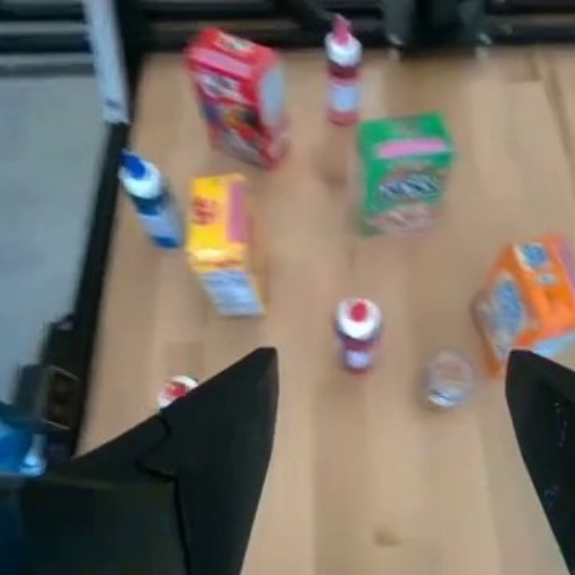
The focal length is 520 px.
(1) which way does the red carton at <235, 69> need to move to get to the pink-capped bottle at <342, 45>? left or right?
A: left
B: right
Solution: B
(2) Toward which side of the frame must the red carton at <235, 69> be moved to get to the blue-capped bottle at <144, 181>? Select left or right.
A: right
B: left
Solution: B
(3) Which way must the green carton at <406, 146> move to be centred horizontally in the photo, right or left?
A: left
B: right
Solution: A
